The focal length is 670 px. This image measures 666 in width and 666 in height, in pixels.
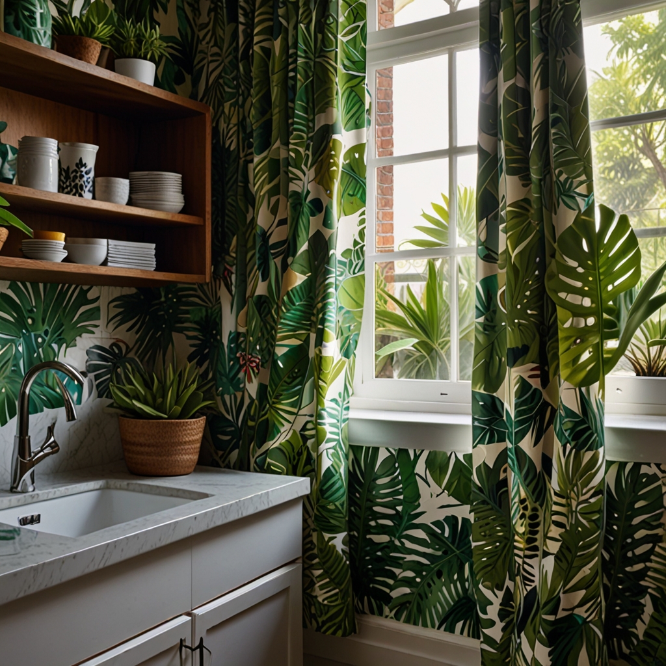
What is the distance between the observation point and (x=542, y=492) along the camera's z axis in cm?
164

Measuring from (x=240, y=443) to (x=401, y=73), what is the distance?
1.31m

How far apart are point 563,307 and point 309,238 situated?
775mm

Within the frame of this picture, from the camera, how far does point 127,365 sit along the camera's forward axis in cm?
216

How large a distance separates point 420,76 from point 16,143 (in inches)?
48.2

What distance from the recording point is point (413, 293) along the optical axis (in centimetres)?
212

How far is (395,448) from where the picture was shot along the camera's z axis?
6.42 feet

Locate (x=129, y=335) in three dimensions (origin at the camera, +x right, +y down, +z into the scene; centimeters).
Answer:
(-67, 1, 220)

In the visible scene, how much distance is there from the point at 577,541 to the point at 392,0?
67.9 inches

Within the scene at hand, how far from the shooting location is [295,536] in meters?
1.85

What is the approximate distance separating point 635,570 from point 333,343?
3.21ft

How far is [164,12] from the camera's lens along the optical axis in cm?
223

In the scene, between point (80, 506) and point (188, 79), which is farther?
point (188, 79)

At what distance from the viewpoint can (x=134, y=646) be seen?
1.32m

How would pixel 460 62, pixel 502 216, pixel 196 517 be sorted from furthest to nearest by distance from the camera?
pixel 460 62
pixel 502 216
pixel 196 517

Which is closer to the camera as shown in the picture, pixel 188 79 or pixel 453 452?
pixel 453 452

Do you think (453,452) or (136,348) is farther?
(136,348)

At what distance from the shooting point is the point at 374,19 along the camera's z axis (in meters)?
2.17

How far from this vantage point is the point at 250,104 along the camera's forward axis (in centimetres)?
215

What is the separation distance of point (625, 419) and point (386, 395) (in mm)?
723

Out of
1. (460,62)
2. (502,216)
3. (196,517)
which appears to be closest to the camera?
(196,517)

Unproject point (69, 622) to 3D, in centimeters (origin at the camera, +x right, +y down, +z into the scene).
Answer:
(-48, 53, 121)

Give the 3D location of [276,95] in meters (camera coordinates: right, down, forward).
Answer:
(-0.17, -0.73, 2.04)
